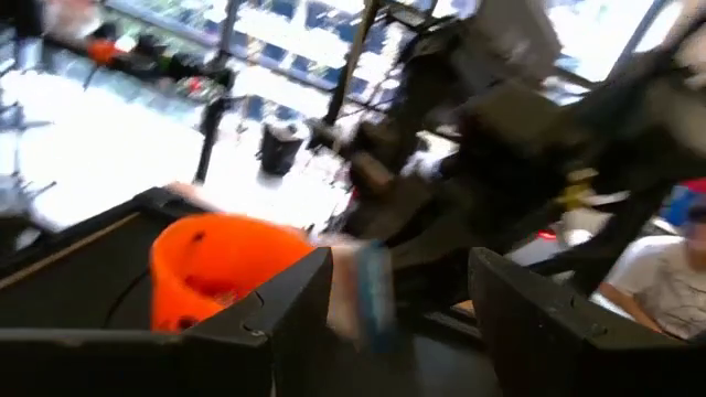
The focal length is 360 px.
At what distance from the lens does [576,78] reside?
311.6 centimetres

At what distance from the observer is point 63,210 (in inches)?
71.57

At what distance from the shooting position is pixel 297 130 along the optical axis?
3.210m

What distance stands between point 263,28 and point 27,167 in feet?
6.969

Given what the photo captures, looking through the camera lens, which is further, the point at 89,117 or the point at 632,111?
the point at 89,117

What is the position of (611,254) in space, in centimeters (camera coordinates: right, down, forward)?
(37.8, 7.7, 52.3)

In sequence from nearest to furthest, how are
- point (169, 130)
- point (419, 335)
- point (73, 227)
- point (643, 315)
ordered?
point (73, 227)
point (419, 335)
point (643, 315)
point (169, 130)

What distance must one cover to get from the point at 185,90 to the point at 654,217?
6.112ft

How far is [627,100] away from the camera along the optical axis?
7.24 inches

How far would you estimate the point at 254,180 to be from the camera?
3009mm

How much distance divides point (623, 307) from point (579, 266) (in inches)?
48.57

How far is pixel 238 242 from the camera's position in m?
0.444

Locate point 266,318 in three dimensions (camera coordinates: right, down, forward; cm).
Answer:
(-1.6, 2.1, 6.4)

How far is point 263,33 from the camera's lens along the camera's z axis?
3.267 metres

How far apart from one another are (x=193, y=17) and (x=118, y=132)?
126.3cm

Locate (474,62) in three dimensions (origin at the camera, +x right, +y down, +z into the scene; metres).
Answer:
(0.123, -0.145, 0.368)

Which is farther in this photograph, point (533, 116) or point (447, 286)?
point (447, 286)

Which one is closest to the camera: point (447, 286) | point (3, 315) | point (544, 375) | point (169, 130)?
point (544, 375)

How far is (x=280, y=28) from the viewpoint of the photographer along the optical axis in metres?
3.250

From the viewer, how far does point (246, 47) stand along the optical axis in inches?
130.36

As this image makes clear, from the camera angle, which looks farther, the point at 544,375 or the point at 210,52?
the point at 210,52

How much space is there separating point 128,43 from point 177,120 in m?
1.549

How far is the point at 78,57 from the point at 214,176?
1211 millimetres
